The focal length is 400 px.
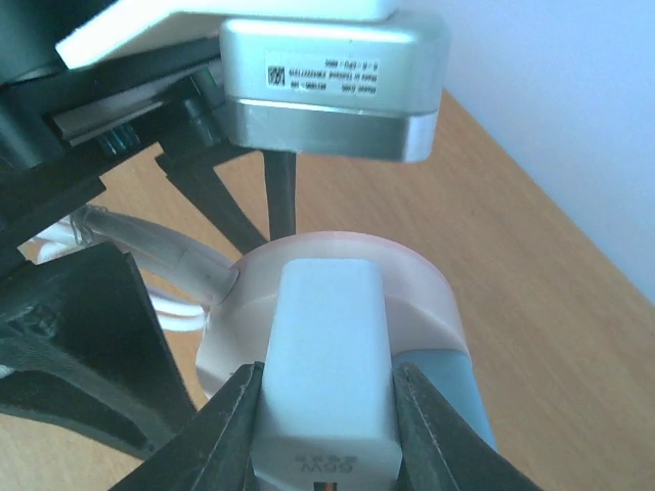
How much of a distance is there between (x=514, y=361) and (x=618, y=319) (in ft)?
0.491

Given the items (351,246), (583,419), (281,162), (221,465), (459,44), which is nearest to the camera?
(221,465)

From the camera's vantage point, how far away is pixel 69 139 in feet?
0.262

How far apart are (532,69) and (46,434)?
58.9 cm

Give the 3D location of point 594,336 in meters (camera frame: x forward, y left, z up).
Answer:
(0.427, -0.289, -0.100)

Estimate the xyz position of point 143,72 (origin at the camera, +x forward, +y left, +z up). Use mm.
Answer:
(94, 43, 40)

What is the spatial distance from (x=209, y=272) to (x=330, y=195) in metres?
0.324

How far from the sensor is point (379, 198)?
45.6 centimetres

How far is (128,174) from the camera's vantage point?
1.346ft

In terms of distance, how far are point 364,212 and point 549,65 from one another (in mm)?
262

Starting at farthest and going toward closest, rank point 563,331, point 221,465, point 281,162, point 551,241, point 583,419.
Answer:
point 551,241 > point 563,331 > point 583,419 > point 281,162 > point 221,465

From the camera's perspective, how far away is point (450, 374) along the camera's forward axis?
0.397 ft

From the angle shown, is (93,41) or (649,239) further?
(649,239)

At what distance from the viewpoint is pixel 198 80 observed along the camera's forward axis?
114mm

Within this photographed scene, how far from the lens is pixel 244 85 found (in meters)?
0.073

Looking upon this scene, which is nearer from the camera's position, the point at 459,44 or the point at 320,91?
the point at 320,91

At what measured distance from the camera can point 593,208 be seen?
1.574 ft

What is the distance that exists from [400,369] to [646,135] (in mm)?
455

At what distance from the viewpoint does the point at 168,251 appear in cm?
13.0

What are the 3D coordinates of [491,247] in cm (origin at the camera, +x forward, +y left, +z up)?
(45.5, -19.0, -0.5)

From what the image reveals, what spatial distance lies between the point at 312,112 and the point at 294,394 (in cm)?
5.4

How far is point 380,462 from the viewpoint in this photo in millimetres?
78

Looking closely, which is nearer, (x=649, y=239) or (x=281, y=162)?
(x=281, y=162)
